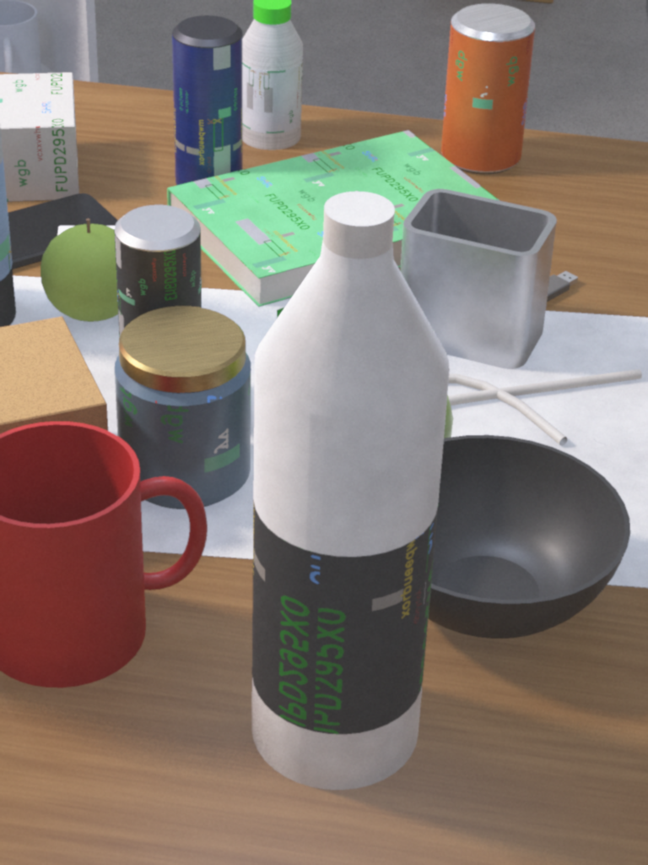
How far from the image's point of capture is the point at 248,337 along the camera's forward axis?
48.64 inches

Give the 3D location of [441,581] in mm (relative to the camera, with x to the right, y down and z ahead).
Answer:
(68, 86, 1027)

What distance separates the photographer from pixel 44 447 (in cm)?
96.7

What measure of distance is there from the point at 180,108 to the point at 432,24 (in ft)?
6.30

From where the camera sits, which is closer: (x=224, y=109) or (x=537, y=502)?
(x=537, y=502)

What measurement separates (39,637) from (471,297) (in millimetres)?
411

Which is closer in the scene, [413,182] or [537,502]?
[537,502]

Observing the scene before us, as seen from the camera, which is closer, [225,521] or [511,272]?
[225,521]

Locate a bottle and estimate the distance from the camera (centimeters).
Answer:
(345, 509), 79.4 centimeters

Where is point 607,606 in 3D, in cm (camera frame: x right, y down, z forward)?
(16.3, 10.0, 102.0)

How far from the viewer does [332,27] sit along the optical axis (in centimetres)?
316.6

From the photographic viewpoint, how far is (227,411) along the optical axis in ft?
3.42

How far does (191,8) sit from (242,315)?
2080 mm

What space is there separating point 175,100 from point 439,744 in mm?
624

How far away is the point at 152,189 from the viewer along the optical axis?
1.40 meters

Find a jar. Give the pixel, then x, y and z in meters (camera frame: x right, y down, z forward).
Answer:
(186,400), at (-0.080, -0.018, 1.027)

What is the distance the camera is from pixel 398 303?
0.77 metres

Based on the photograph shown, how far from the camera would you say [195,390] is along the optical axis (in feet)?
3.37

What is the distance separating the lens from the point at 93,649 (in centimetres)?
94.5
